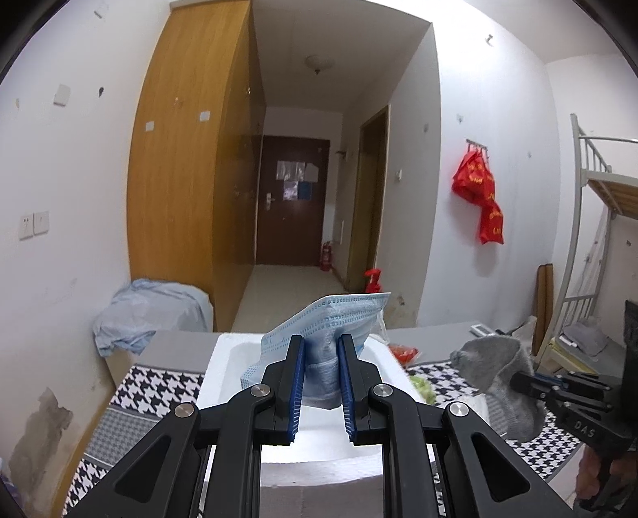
the sock at pixel (498, 373) distance to camera:
17 centimetres
3D dist the blue face mask at pixel (331, 320) to the open white foam box at pixel (319, 438):
26 centimetres
the light blue cloth at pixel (151, 311) depth (from camera):
103 centimetres
more distant of the blue face mask at pixel (331, 320) / the open white foam box at pixel (319, 438):
the open white foam box
3D dist the spot at (259, 223) to the light blue cloth at pixel (151, 311):
293 centimetres
the spot at (438, 426)/the spot at (192, 258) farther from lens:
the spot at (192, 258)
sensor-to-spot at (115, 315) distance:
93 centimetres
